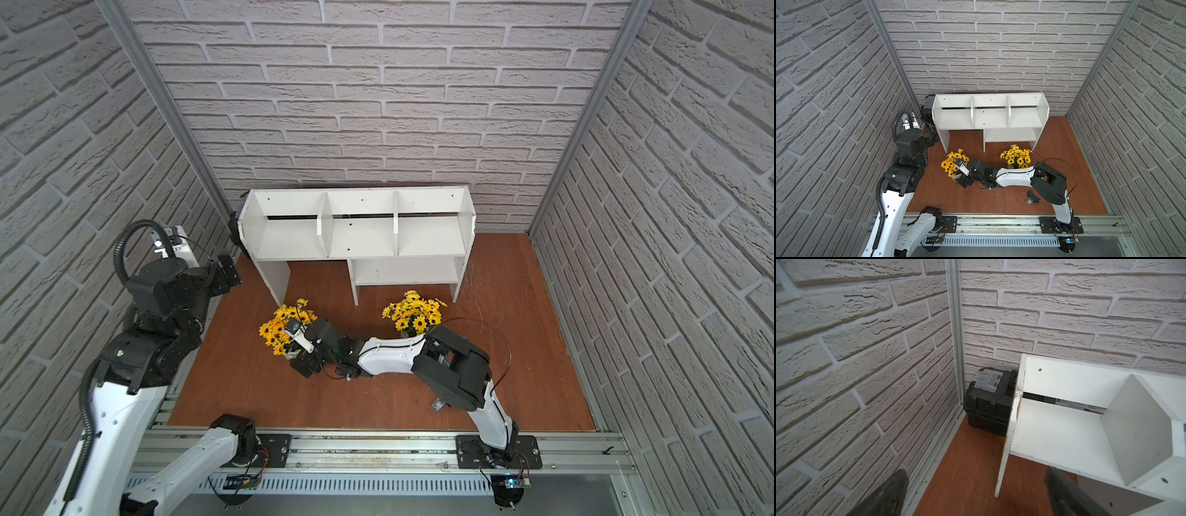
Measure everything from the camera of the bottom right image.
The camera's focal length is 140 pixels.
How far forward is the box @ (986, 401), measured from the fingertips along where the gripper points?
36.1 centimetres.
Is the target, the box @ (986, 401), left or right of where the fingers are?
Right.
